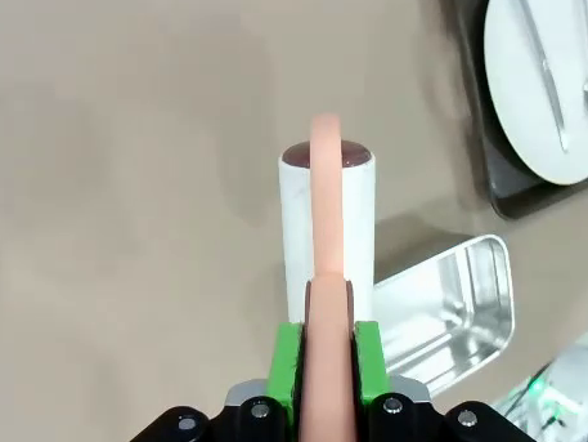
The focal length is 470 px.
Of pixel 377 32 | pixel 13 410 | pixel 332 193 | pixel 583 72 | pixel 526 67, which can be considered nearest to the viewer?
pixel 332 193

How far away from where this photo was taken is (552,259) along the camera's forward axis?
50.4 centimetres

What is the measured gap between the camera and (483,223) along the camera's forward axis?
45.3 centimetres

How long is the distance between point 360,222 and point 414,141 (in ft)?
0.772

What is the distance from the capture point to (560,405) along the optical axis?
71.3 centimetres

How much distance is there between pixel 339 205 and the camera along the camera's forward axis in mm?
177

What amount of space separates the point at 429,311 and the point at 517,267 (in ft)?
0.426

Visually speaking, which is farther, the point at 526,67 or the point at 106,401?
the point at 526,67

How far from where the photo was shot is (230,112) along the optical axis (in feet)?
1.139

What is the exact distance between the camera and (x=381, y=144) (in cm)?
39.7

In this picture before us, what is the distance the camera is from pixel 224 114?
346 mm

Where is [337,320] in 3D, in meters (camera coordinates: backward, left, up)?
(-0.157, -0.015, -0.034)

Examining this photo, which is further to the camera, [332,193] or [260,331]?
[260,331]

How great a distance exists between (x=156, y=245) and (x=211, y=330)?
82mm

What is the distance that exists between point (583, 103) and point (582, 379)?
509 mm

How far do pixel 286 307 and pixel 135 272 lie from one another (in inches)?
4.99

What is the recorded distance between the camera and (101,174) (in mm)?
319

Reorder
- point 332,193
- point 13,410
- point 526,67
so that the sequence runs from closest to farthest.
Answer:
1. point 332,193
2. point 13,410
3. point 526,67

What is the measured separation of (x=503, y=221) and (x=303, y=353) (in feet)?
1.278

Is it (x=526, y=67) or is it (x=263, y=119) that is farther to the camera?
(x=526, y=67)

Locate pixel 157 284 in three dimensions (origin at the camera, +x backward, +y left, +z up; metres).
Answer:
(-0.344, 0.104, -0.048)

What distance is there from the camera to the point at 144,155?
328 mm

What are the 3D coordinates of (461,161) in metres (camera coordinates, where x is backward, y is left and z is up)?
(-0.432, -0.162, 0.058)
